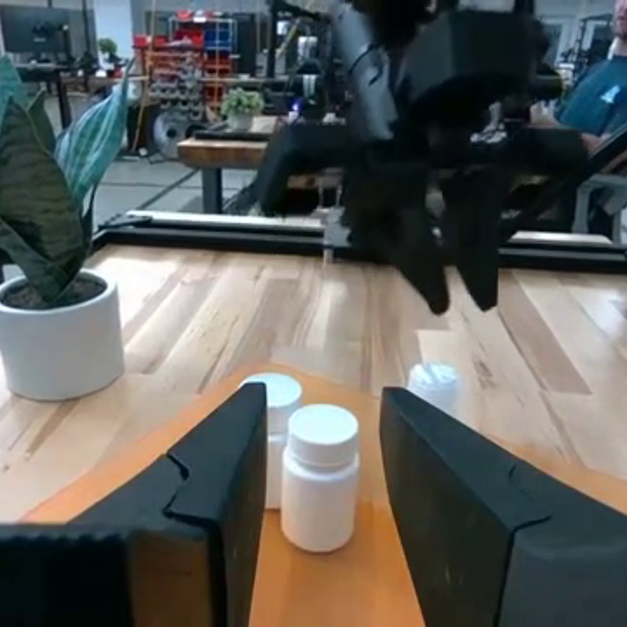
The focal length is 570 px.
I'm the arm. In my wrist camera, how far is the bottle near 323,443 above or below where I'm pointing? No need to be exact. Down by 10 cm
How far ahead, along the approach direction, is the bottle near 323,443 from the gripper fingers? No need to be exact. 14 cm
